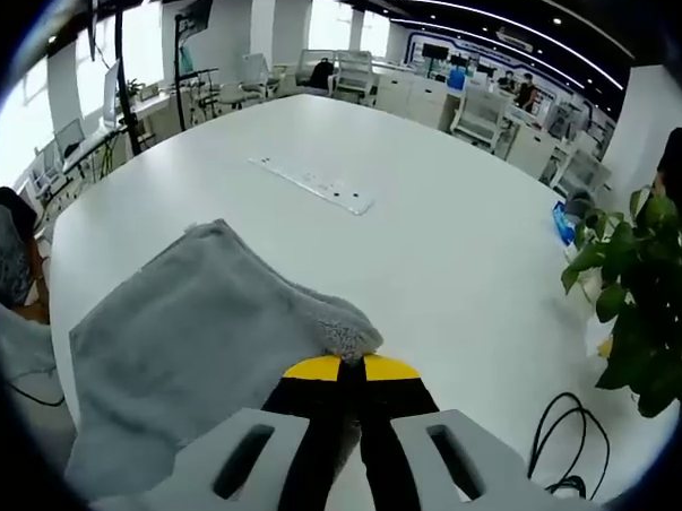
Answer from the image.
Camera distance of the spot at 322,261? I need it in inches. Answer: 12.1 in
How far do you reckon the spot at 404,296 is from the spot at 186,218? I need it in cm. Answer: 36.1 cm
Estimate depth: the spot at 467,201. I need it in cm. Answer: 43.3 cm
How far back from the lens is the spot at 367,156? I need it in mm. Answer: 513 mm
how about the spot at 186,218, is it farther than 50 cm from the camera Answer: Nope
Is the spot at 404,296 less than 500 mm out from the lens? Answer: Yep
